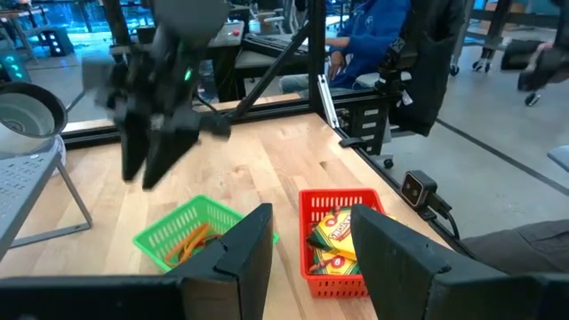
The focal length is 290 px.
[request] What's the front-to-back distance from the spot at pixel x=417, y=260 to the spot at pixel x=4, y=115, relative to the camera? Use inches. Write numbers in words.
[reply] eighteen inches
[request] Estimate how far from the lens the crayon packets seen at x=336, y=240 is. Use inches. Write numbers in words.
[reply] fourteen inches
[request] Could you check which is nearer to the camera, the spot at pixel x=180, y=57 or the spot at pixel x=220, y=63?
[reply] the spot at pixel x=180, y=57
[request] The spot at pixel x=110, y=220 from the crayon packets seen at x=336, y=240, distance? Use inches. Write numbers in words.
[reply] fifteen inches
[request] Report the depth difference of the spot at pixel x=532, y=18 with respect to the spot at pixel x=110, y=220. Use inches. Write numbers in words.
[reply] one hundred sixteen inches
[request] What is the distance between the camera and the spot at pixel x=249, y=88? Use inches. Write numbers in words.
[reply] forty-three inches
[request] The spot at pixel x=220, y=63 is how far from the spot at pixel x=4, y=115? Use inches. Write numbers in words.
[reply] twenty-six inches
[request] Between the spot at pixel x=532, y=18 and the spot at pixel x=180, y=57, what's the distance? Use inches. Write numbers in words.
[reply] one hundred eighty-three inches
